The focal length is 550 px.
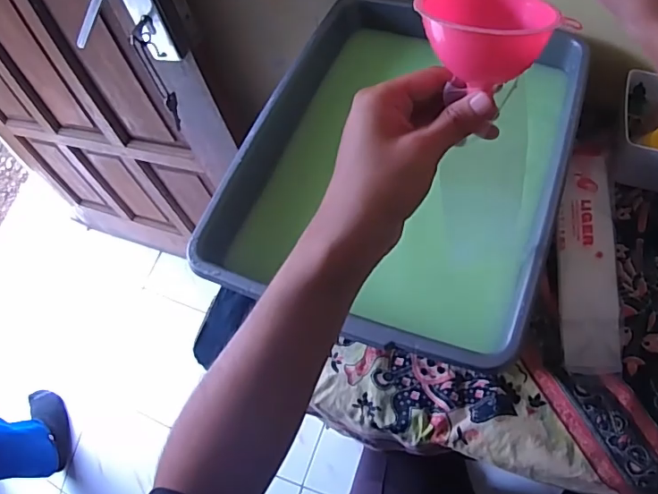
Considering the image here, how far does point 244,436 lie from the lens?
0.333m

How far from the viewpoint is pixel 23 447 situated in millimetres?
1015

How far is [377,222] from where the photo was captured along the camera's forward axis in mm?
306

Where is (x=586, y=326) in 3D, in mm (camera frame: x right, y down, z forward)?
(253, 82, 498)

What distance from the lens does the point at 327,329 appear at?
0.343m

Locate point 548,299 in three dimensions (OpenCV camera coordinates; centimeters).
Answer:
(22.2, 5.5, 52.6)

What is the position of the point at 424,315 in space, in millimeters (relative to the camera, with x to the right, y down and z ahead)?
(75, 55, 429)

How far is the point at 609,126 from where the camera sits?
58.9cm

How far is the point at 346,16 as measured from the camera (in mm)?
611

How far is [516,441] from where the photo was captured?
0.472m

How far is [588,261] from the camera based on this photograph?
521mm

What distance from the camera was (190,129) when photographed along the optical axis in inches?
32.18
